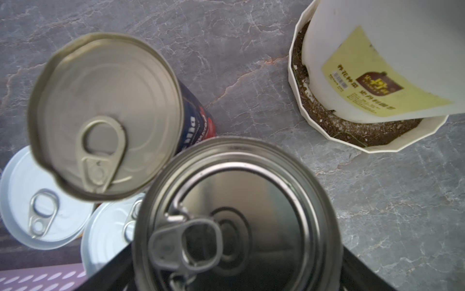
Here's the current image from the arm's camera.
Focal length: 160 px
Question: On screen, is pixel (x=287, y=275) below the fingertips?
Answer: yes

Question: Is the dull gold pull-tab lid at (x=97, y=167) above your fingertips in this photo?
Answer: yes

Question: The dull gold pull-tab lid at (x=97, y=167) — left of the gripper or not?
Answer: yes

